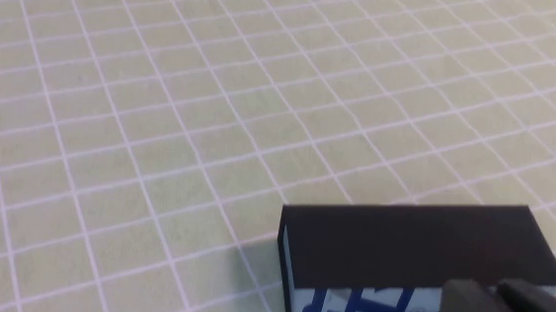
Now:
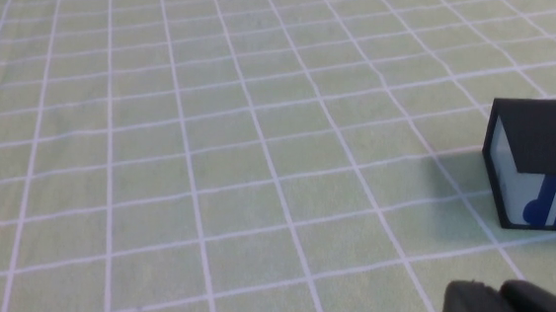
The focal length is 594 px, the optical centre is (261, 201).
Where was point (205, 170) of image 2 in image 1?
[29, 273]
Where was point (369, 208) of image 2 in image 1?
[182, 309]
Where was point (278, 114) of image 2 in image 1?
[99, 199]
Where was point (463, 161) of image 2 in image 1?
[262, 250]
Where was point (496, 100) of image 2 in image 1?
[284, 207]
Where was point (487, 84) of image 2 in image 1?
[287, 160]
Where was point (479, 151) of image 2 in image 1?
[275, 239]
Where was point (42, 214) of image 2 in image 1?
out of view
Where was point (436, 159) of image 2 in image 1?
[240, 249]
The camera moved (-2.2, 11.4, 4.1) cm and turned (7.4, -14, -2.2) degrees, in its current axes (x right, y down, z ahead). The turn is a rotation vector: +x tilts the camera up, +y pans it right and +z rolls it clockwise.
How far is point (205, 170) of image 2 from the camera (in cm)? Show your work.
In image 1: (29, 273)
Lens distortion: small
Without the rotation = (29, 273) rotated by (-7.4, 14, 2.2) degrees = (178, 340)
Shift in y = 340 - 170 = 170 px
Pixels from centre = 340 - 201 = 139 px
Depth = (focal length * move down - pixels from centre * move ahead) / shift = (594 * 11.4 - 139 * 4.1) / 170 = (6771.6 - 569.9) / 170 = 6201.7 / 170 = 36.5 cm
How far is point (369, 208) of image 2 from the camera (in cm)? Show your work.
In image 1: (182, 309)
Lens distortion: small
Without the rotation = (182, 309) rotated by (-7.4, 14, 2.2) degrees = (322, 390)
Shift in y = 390 - 208 = 182 px
Pixels from centre = 390 - 201 = 189 px
Depth = (focal length * move down - pixels from centre * move ahead) / shift = (594 * 11.4 - 189 * 4.1) / 182 = (6771.6 - 774.9) / 182 = 5996.7 / 182 = 32.9 cm
